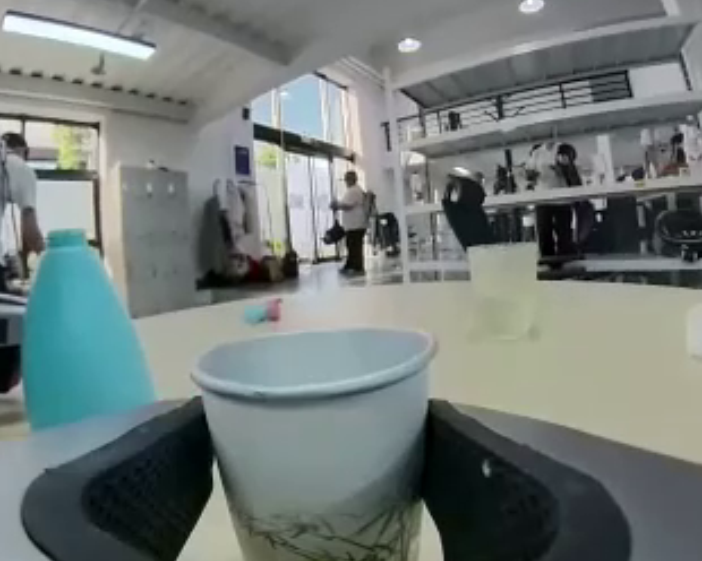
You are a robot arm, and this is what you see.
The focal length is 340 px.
Operator: Looking at this photo, what's the depth of the point at (592,297) in cm? Reply in plain English.
Robot: About 49.3 cm from the camera.
Operator: How far into the scene is the point at (598,381), counting from the camera in cm? Reply in plain English.
Robot: Its depth is about 23.3 cm.
Operator: distance camera the point at (62,73)
[cm] Reply in plain English.
Robot: Depth: 247.0 cm.
Operator: I'd like the distance from the camera to the point at (252,216). [cm] Reply in plain English.
Robot: The depth is 479.2 cm.
Operator: Compute the norm of the vector from the point at (598,381) to the point at (16,365). [cm] Reply in plain English.
Robot: The distance is about 44.9 cm.
